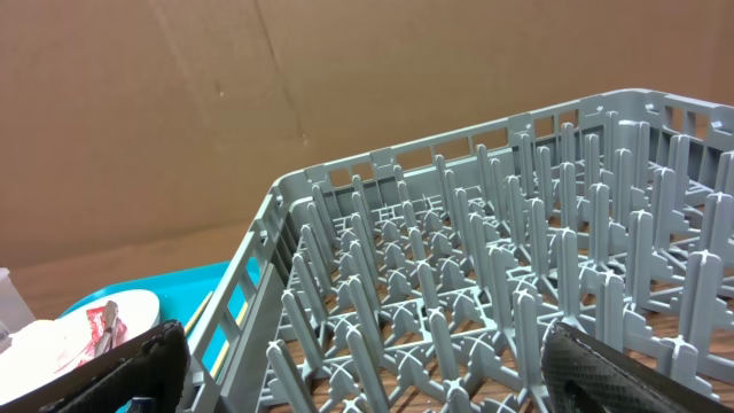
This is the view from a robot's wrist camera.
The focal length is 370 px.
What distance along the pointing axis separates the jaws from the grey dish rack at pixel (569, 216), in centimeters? Approx. 27.4 cm.
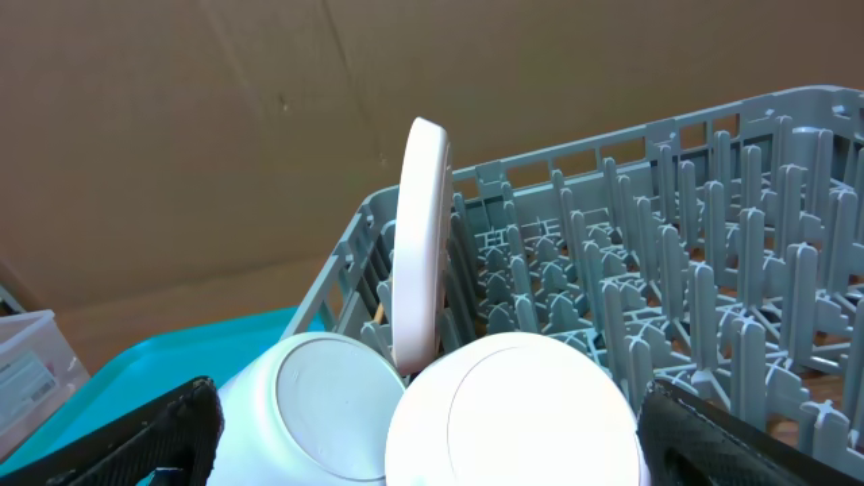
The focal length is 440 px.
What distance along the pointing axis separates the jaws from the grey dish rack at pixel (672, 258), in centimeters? Approx. 20.0 cm.
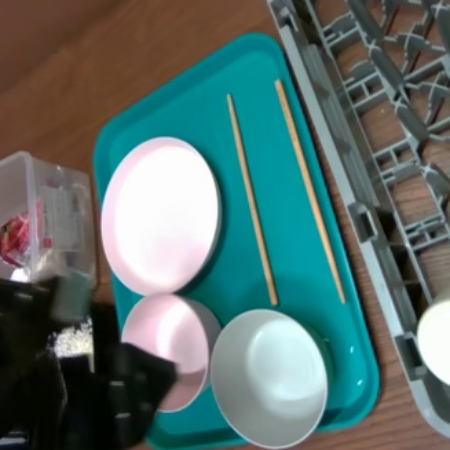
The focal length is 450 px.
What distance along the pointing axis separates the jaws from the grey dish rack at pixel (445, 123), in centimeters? Approx. 30.1 cm.
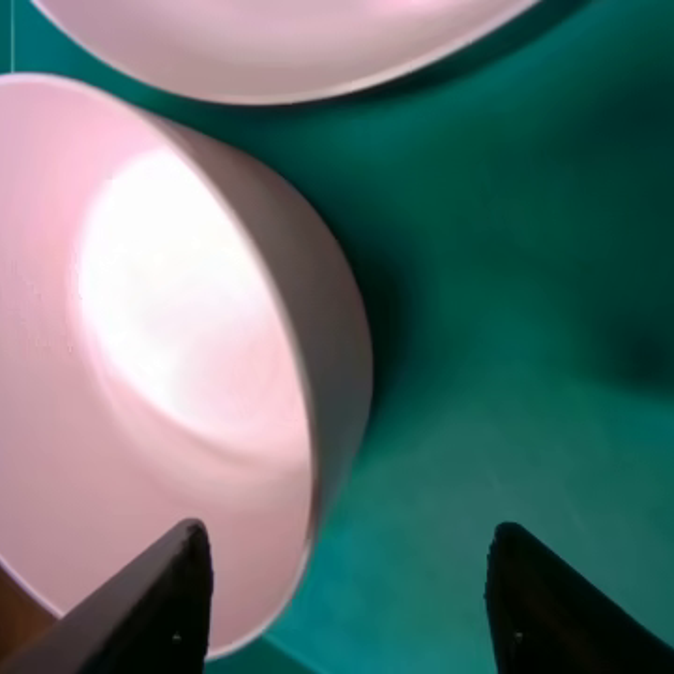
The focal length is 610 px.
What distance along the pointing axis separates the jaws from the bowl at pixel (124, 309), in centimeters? Approx. 8.5 cm.
